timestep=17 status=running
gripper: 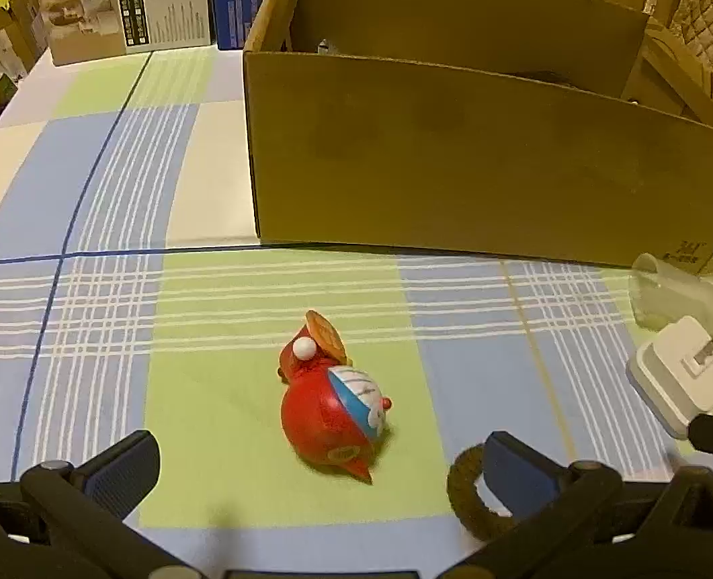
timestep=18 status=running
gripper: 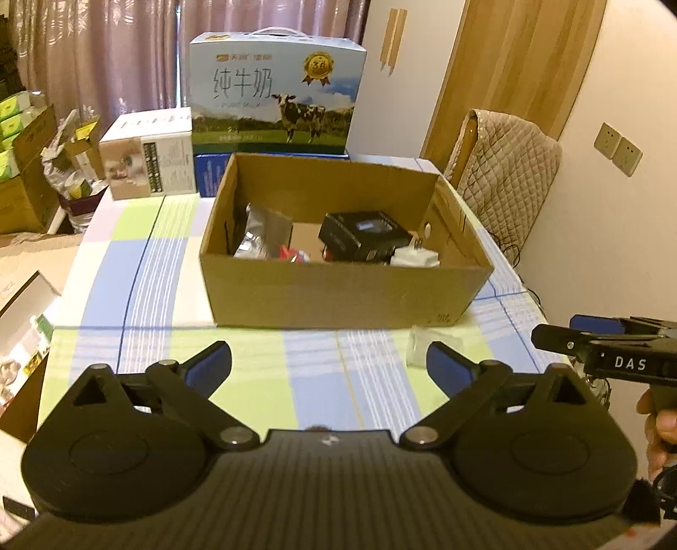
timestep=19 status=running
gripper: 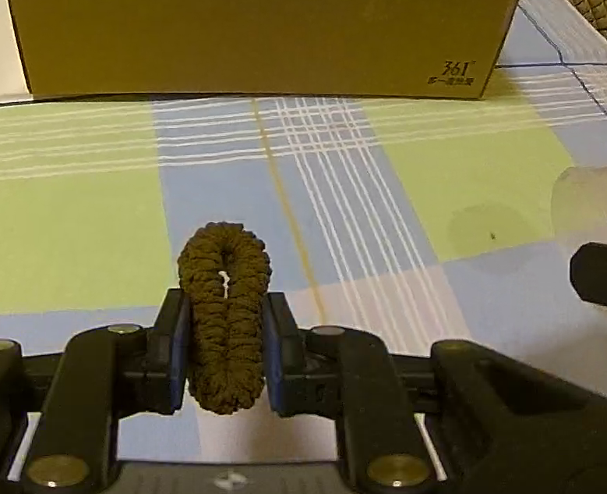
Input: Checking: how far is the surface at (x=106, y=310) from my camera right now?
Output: Around 27.8 cm.
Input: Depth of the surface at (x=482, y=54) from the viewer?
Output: The camera is 38.0 cm from the surface at (x=482, y=54).
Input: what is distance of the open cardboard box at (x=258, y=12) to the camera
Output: Looks like 32.8 cm.
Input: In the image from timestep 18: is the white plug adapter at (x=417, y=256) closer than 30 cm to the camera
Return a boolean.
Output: False
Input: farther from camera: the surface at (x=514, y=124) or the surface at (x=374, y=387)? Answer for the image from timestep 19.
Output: The surface at (x=514, y=124) is deeper.
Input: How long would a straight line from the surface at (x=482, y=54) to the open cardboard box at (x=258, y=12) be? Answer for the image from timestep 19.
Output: I get 16.4 cm.
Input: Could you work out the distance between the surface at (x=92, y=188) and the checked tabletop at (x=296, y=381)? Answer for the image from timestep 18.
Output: ~101.4 cm
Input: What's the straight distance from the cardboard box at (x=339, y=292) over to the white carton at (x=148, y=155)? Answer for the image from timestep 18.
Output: approx 41.2 cm
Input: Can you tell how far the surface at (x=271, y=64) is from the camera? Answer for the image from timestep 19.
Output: Depth: 36.4 cm.
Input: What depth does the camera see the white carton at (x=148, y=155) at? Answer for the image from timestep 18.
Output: The camera is 45.8 cm from the white carton at (x=148, y=155).
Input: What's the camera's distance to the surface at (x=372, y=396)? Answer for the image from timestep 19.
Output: 8.4 cm.
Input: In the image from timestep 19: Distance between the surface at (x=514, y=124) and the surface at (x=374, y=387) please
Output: My estimate is 37.0 cm.
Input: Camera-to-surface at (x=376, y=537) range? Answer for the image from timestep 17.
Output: Around 20.2 cm.
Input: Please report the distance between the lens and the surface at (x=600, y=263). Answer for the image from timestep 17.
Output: About 32.4 cm from the camera.
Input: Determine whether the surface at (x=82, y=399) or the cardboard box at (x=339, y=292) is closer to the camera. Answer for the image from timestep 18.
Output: It's the surface at (x=82, y=399).
